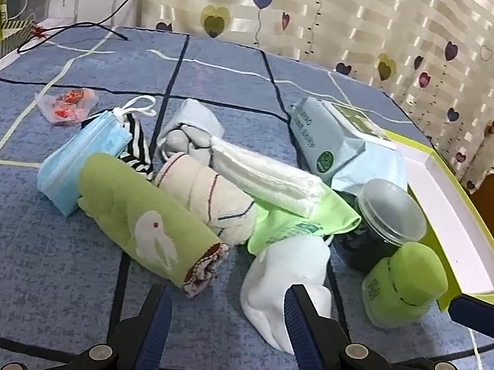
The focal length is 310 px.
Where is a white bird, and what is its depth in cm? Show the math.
Pixel: (152, 245)
Edge pixels: (140, 217), (163, 267)
Span in pixels = sqrt((163 - 140)^2 + (267 - 217)^2) = 55 px
Actual span: about 3.3 cm
Distance = focal length * actual span / span in pixels = 310 * 3.3 / 55 = 18.6 cm
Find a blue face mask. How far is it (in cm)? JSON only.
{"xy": [102, 136], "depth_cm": 22.4}
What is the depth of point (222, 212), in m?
0.212
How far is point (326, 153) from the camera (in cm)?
31.0
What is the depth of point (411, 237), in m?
0.217
